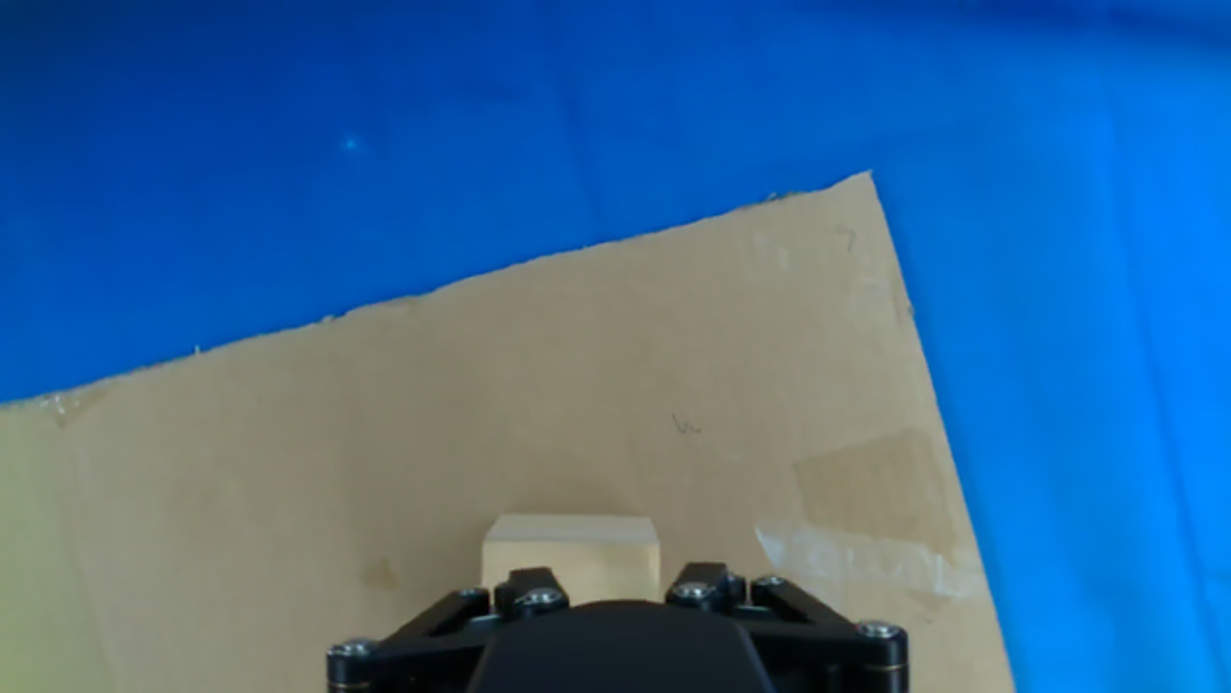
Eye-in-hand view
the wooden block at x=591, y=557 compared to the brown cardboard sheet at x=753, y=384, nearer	the wooden block
